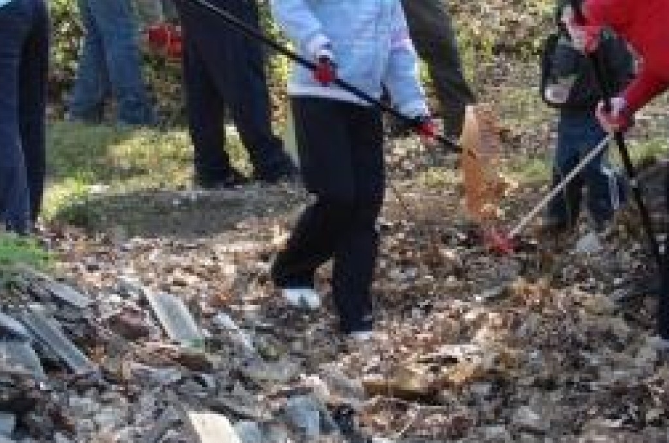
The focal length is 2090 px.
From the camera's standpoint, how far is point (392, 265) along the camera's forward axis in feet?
30.3

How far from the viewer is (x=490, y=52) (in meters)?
14.0

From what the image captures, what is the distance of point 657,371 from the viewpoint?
7.19m

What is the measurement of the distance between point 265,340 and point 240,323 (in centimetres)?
27

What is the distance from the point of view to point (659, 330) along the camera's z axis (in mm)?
7502

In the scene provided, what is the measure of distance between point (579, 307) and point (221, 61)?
304 centimetres

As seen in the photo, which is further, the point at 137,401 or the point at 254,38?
the point at 254,38

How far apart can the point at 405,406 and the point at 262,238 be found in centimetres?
280

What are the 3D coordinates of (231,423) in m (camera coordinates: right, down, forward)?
(-0.31, 0.61, 6.33)

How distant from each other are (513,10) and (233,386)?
798cm

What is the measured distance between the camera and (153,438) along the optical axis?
618 cm

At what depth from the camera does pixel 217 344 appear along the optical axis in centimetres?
765

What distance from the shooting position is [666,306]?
7.42m

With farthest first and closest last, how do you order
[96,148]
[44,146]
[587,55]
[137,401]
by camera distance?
1. [96,148]
2. [44,146]
3. [587,55]
4. [137,401]

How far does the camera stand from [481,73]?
1367 cm

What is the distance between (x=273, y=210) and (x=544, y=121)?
7.90 ft

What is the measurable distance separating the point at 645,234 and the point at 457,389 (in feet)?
5.12

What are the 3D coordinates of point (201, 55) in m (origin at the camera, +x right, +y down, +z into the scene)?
(-0.67, -0.84, 10.63)

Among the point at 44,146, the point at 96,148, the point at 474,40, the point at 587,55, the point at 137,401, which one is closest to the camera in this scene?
the point at 137,401

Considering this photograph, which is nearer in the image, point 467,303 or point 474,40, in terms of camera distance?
point 467,303

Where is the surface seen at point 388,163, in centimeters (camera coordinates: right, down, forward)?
(29, -32, 1132)

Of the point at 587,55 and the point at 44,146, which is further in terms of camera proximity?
the point at 44,146

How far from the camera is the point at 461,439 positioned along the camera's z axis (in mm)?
6638
